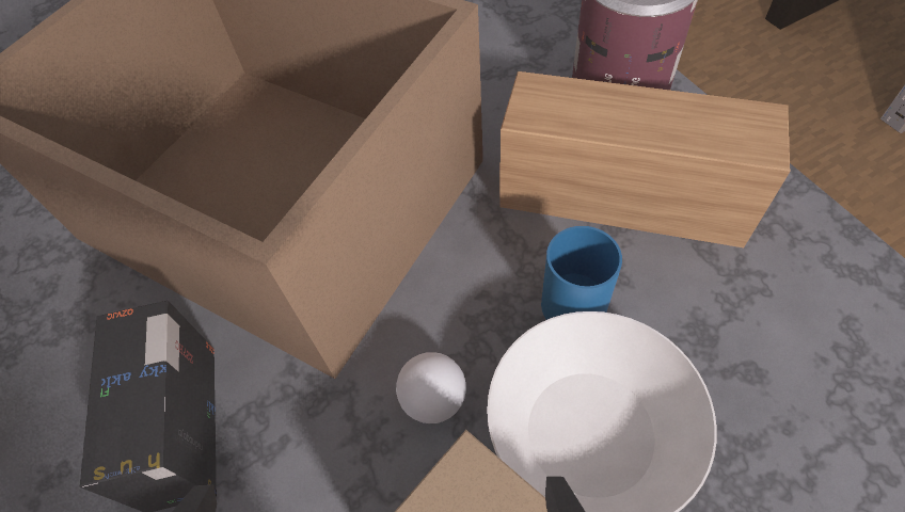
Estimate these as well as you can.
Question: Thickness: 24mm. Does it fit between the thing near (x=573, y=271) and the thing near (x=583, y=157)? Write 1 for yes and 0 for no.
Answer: 1

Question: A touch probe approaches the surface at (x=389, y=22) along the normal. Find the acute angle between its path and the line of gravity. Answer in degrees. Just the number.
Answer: 90

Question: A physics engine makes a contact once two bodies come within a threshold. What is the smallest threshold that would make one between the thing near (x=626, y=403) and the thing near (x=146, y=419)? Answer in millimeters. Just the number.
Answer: 156

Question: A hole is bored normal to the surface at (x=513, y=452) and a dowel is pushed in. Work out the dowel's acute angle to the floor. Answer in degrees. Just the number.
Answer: 34

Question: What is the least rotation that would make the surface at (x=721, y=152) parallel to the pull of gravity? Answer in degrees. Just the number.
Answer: 90

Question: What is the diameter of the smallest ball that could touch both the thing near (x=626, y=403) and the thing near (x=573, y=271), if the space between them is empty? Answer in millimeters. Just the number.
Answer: 4

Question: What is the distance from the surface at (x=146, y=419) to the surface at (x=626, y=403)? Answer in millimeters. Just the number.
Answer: 257

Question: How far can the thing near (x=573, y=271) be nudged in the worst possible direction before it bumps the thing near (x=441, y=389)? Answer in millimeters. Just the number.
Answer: 67

